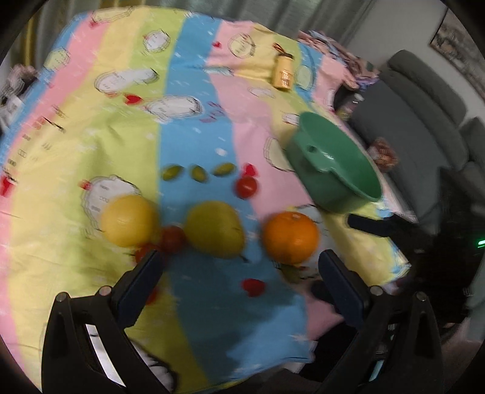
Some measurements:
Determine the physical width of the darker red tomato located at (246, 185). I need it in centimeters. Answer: About 3.0 cm across.
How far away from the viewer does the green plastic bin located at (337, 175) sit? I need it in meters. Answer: Maybe 0.214 m.
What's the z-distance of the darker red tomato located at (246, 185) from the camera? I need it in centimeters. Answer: Somewhere near 23.7 cm.
